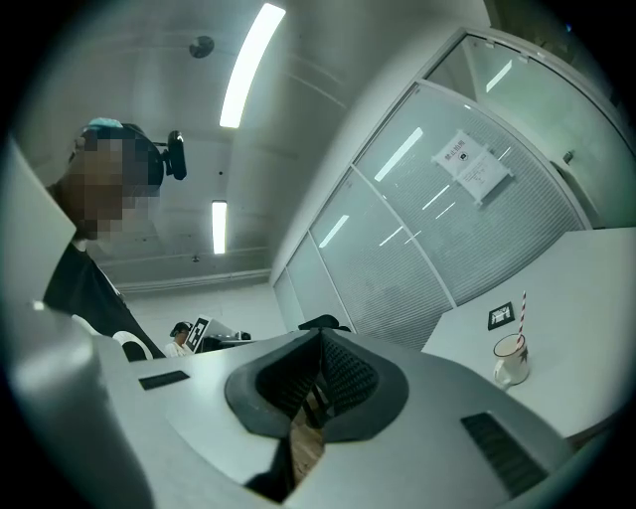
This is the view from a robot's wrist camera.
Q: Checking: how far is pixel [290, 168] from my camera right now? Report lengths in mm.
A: Around 2359 millimetres.
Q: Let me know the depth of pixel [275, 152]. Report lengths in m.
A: Around 2.055 metres.
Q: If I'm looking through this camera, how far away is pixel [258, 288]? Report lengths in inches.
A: Around 136.5 inches.
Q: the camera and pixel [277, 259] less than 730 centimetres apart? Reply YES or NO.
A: YES.
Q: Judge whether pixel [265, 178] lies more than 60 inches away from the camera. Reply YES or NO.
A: YES.
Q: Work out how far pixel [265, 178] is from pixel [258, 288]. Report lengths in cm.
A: Around 248.7 centimetres.
